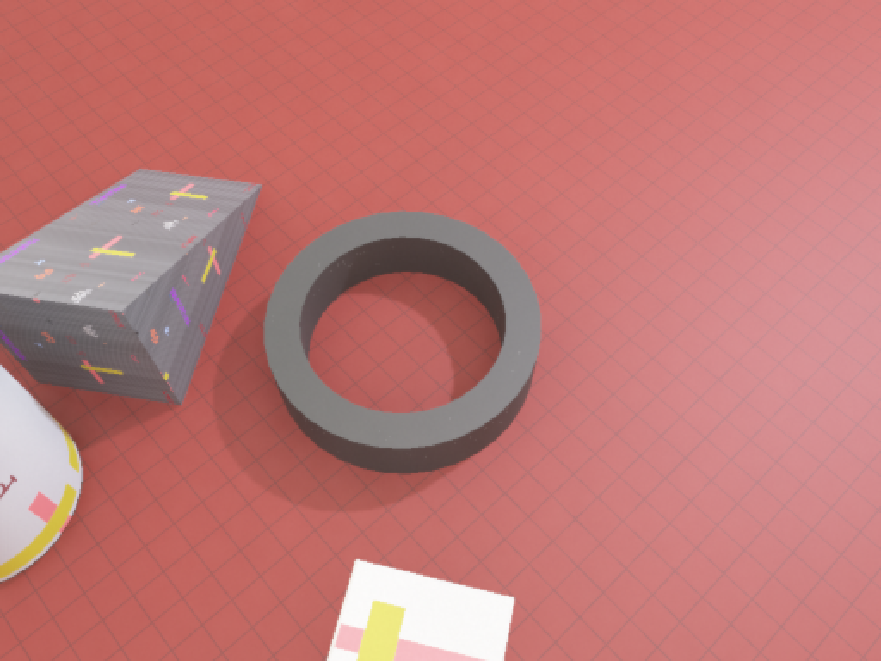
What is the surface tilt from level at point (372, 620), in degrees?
0 degrees
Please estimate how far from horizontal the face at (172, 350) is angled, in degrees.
90 degrees
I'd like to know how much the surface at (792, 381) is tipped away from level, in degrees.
0 degrees
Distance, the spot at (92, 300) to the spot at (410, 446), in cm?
11.2 cm
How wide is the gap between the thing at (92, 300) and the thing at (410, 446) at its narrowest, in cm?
2.8 cm
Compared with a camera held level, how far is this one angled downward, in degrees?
59 degrees
